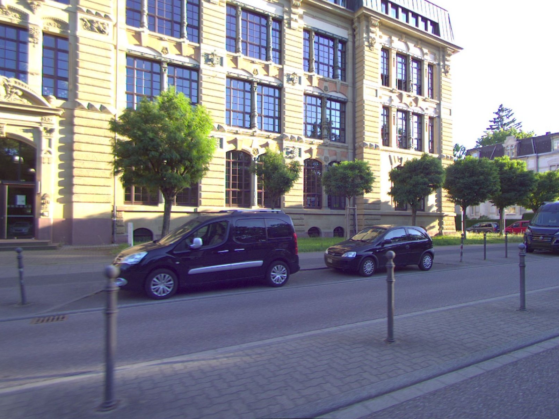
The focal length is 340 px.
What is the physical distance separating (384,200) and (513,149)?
3443 cm

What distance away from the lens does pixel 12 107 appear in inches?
646

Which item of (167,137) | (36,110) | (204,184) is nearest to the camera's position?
(167,137)

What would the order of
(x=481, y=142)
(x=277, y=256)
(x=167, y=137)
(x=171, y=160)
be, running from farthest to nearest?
1. (x=481, y=142)
2. (x=171, y=160)
3. (x=167, y=137)
4. (x=277, y=256)

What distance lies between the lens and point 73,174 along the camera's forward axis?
1734 centimetres

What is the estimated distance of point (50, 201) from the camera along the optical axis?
55.9 feet

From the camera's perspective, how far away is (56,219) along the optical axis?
17.1 metres

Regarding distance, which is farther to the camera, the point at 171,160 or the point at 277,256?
the point at 171,160

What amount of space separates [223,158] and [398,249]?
13.9 meters

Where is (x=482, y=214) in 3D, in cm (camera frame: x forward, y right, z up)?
(5120, 3113, -73)

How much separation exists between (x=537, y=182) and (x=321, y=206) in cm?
1811

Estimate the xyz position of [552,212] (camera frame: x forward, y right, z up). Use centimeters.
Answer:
(1854, 1531, -15)

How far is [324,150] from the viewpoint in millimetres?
25186

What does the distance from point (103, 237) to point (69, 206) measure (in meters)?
2.11

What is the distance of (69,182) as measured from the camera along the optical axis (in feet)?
57.2

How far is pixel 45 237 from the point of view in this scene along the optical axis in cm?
1566

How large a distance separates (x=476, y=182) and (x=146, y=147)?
20.6m

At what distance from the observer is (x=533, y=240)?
52.4 ft

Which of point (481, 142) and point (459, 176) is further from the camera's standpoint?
point (481, 142)

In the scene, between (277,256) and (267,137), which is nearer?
(277,256)

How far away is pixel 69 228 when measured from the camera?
681 inches

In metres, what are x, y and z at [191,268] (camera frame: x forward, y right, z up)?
(7.45, -1.86, -1.22)

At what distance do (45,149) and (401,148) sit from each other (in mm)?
23686
